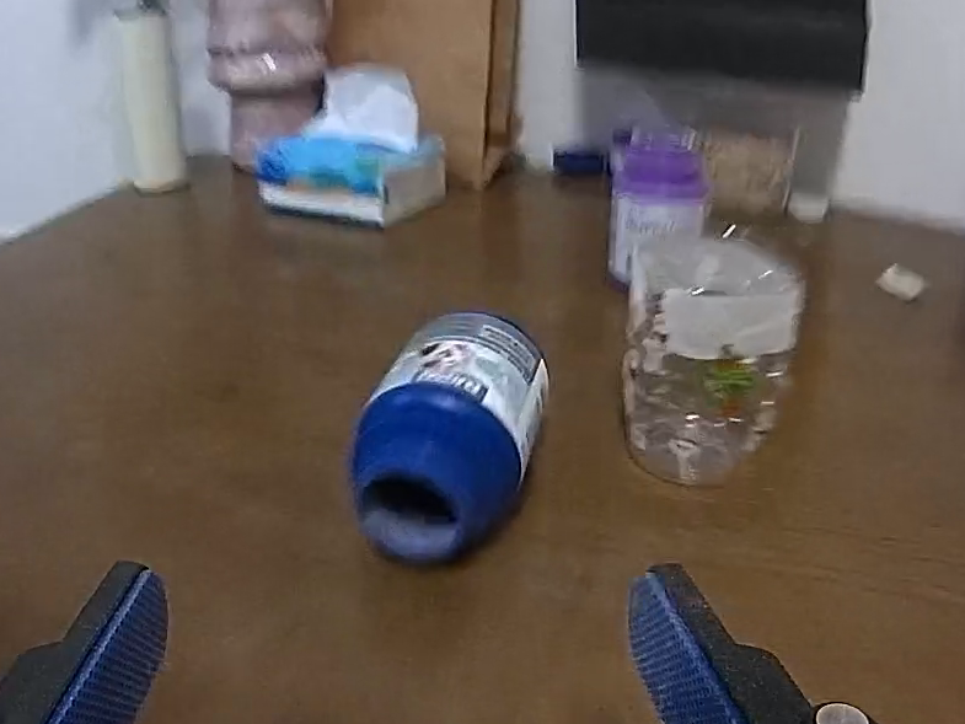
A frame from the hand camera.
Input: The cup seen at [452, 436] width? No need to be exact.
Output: 7 cm
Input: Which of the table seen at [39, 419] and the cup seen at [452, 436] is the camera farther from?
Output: the table
